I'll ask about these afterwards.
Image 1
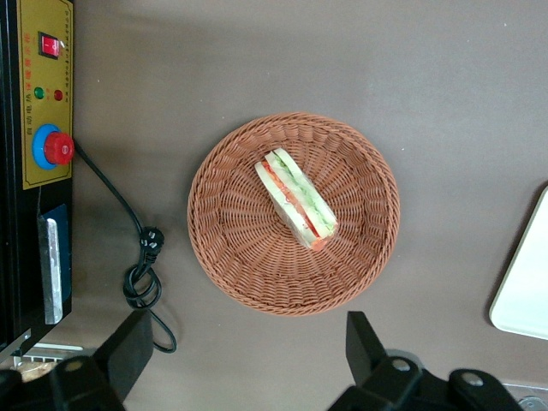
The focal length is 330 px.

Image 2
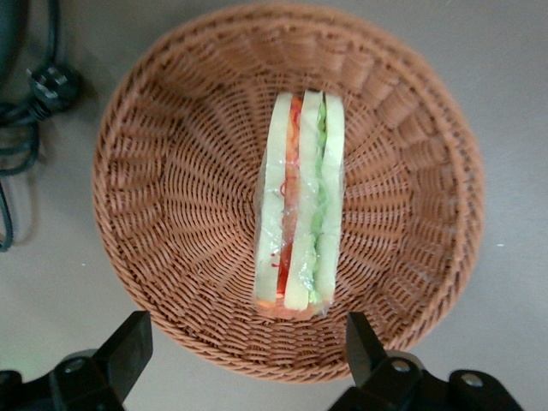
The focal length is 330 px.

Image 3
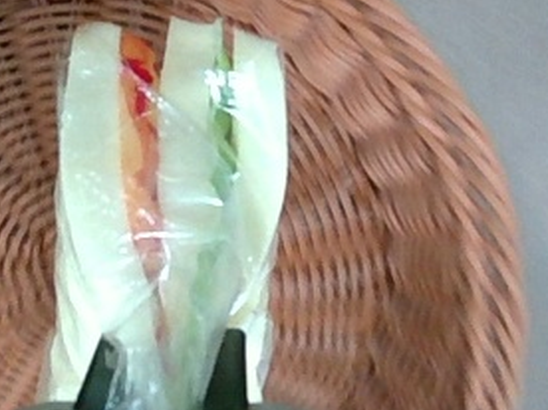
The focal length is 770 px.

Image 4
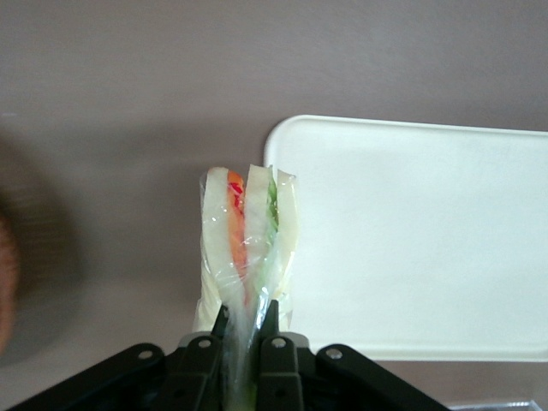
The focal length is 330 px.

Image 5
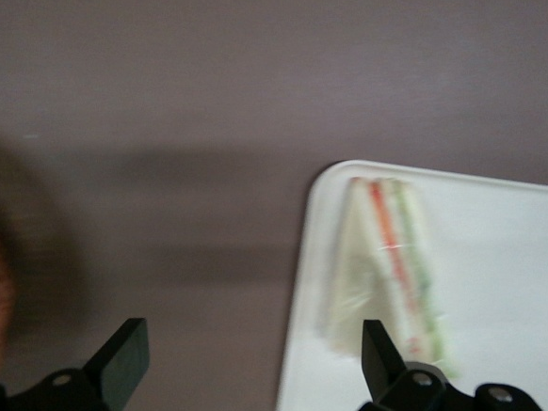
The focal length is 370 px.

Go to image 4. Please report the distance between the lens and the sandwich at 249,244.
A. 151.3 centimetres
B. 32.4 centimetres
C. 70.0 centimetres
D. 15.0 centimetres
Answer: D.
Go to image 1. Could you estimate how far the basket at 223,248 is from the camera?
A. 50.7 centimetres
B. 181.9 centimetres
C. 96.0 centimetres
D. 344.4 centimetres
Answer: A.
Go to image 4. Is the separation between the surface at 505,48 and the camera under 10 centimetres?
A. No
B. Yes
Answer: A.
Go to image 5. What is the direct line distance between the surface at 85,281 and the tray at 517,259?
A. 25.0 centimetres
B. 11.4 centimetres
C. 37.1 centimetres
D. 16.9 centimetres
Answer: C.
